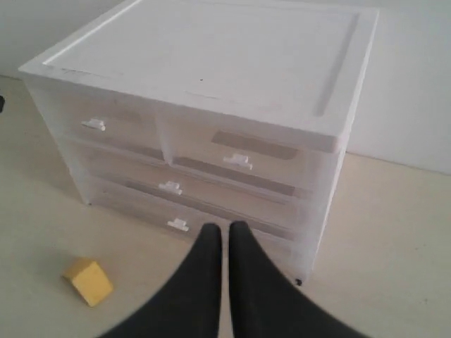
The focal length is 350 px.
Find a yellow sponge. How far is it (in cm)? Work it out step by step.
Position in the image: (85, 274)
Edges: (74, 263), (105, 297)
Size in the image = sqrt((105 - 74)^2 + (297 - 263)^2) = 46 px
True size: about 5.8 cm
Distance = focal length * true size / size in the image = 350 * 5.8 / 46 = 44.1 cm
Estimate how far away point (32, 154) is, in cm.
64.6
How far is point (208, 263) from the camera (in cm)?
8.8
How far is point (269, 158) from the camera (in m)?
0.324
